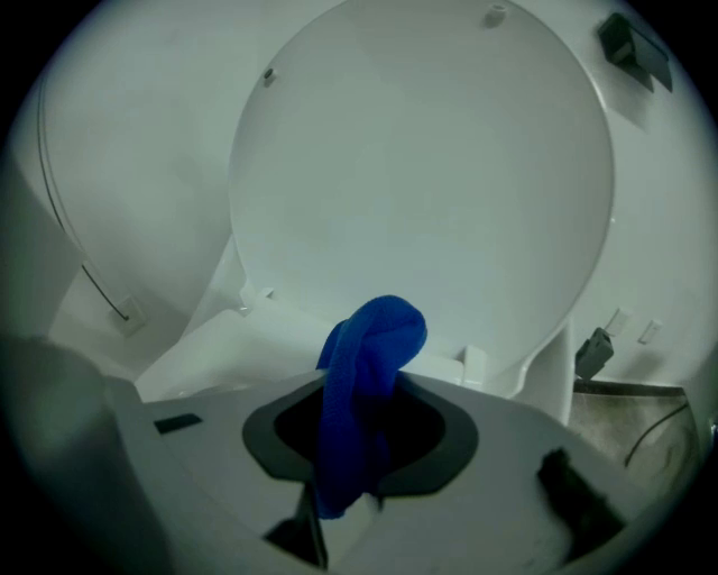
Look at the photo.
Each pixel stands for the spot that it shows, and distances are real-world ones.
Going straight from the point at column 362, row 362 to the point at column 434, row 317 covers 71 millimetres.
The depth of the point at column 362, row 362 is 77 millimetres.
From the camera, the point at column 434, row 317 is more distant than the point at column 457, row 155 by 39 millimetres.
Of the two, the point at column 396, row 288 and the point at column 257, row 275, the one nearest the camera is the point at column 396, row 288.
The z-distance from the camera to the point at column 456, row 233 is 97 millimetres.
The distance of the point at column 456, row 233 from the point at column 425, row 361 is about 93 millimetres.
